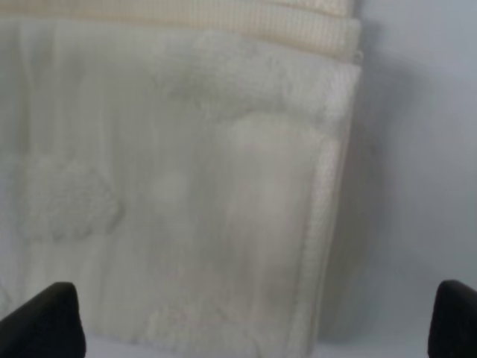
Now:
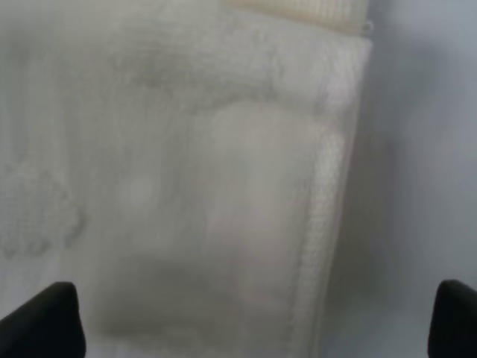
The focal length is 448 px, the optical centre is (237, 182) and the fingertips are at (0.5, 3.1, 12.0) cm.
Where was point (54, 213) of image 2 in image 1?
[97, 204]
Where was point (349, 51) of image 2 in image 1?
[343, 74]
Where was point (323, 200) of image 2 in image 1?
[322, 194]
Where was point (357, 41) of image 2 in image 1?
[349, 67]
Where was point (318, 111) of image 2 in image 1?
[318, 121]
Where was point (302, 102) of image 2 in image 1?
[306, 114]
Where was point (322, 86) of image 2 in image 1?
[321, 101]
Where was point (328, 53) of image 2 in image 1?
[326, 75]
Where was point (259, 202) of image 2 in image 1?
[267, 195]
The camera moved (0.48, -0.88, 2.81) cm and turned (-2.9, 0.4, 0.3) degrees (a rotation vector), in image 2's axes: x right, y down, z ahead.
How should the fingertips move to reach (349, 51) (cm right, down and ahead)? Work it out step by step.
Match in image 1: (343, 74)
Lens distortion: small
With the camera's turn undone = (343, 74) rotated by (2.9, -0.4, -0.3) degrees = (340, 49)
Shift in x = 340 − 349 = -9 px, too small to triangulate
Estimated depth ≈ 10.4 cm
Right of the camera = (x − centre x) × depth ÷ focal length = (349 − 237) × 10.4 ÷ 448 = 2.6 cm
Down from the camera = (y − centre y) × depth ÷ focal length = (51 − 182) × 10.4 ÷ 448 = -3.0 cm
Offset = (right, down, depth) − fingertips = (2.6, -3.0, 10.4) − (0.5, 3.1, 12.0) = (2.1, -6.1, -1.6) cm
Between the fingers? no
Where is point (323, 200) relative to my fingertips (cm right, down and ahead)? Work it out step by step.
Match in image 1: (322, 194)
Lens distortion: small
With the camera's turn undone = (322, 194) rotated by (2.9, -0.4, -0.3) degrees = (319, 171)
Shift in y = 171 − 200 = -29 px
Pixels from centre = 171 − 182 = -11 px
Depth = (focal length × move down − pixels from centre × move ahead) ÷ shift = (448 × (-0.88) − (-11) × 2.81) ÷ (-29) = (-394.24 − (-30.91)) ÷ (-29) = -363.33 ÷ (-29) = 12.5 cm
Right of the camera = (x − centre x) × depth ÷ focal length = (323 − 237) × 12.5 ÷ 448 = 2.4 cm
Down from the camera = (y − centre y) × depth ÷ focal length = (200 − 182) × 12.5 ÷ 448 = 0.5 cm
Offset = (right, down, depth) − fingertips = (2.4, 0.5, 12.5) − (0.5, 3.1, 12.0) = (1.9, -2.6, 0.5) cm
Between the fingers? no
